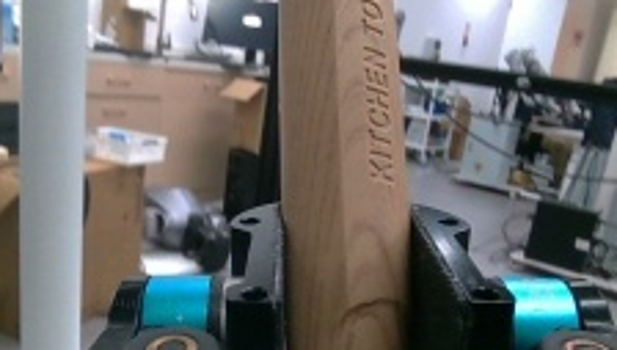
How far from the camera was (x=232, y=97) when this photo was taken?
10.788ft

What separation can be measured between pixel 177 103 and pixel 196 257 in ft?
3.40

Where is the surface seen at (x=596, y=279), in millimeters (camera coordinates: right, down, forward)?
(1511, 554, 3150)

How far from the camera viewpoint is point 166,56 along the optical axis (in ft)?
11.06

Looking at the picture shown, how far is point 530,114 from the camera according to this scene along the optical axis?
17.377ft

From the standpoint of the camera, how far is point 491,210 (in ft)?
14.47

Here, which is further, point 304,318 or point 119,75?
point 119,75

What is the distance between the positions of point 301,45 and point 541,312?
53mm

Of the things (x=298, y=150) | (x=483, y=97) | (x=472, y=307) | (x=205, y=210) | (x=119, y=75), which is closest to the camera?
(x=472, y=307)

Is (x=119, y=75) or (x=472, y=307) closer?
(x=472, y=307)

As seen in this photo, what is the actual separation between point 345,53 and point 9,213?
1.82 meters

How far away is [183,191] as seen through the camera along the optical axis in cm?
274.3

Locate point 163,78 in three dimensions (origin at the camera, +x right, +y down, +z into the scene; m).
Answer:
(-0.770, -0.506, 3.210)

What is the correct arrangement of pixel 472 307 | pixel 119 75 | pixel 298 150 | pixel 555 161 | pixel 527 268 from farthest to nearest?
pixel 555 161
pixel 527 268
pixel 119 75
pixel 298 150
pixel 472 307

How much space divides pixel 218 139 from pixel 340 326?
11.541 feet

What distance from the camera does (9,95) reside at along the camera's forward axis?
8.016 feet

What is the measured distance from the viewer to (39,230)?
19.0cm

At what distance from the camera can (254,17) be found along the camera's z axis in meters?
3.98

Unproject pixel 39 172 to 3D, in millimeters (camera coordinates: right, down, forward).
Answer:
(-85, -1, 187)

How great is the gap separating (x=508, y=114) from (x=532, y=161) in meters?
0.46

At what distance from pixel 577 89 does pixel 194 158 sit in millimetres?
2556

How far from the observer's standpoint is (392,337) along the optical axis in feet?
0.27

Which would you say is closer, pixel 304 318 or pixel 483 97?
pixel 304 318
